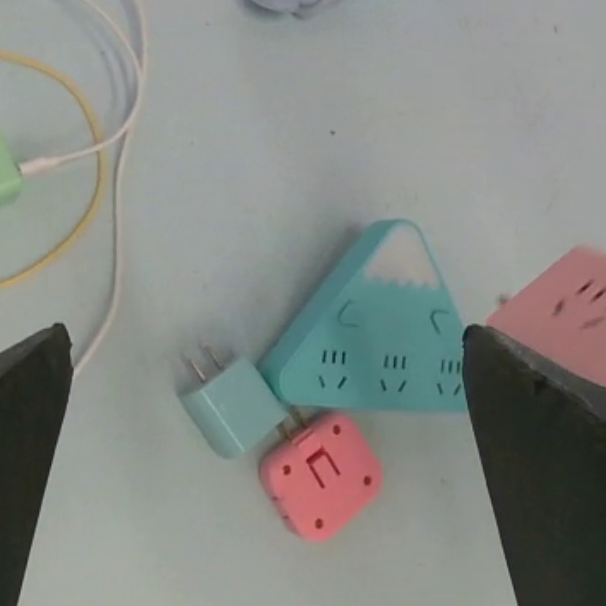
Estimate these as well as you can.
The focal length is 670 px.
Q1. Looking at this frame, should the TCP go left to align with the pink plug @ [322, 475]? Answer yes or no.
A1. no

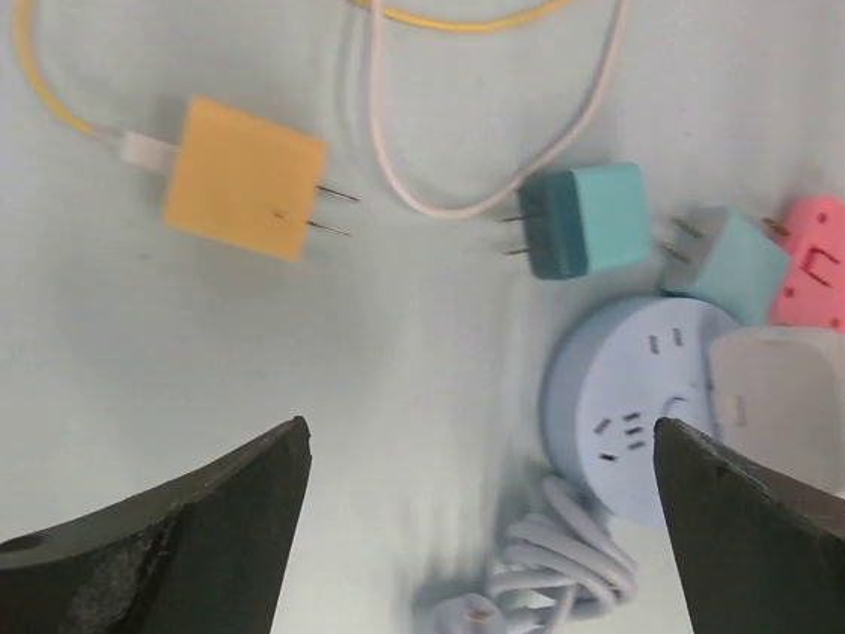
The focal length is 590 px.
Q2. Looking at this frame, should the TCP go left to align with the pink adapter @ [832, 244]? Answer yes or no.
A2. no

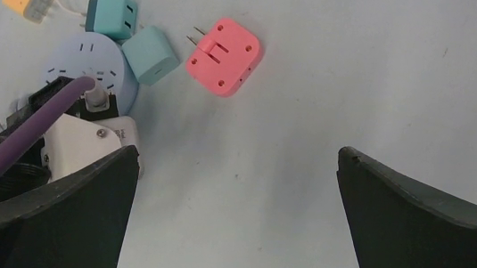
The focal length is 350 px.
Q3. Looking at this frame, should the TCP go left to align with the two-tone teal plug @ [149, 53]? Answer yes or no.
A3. yes

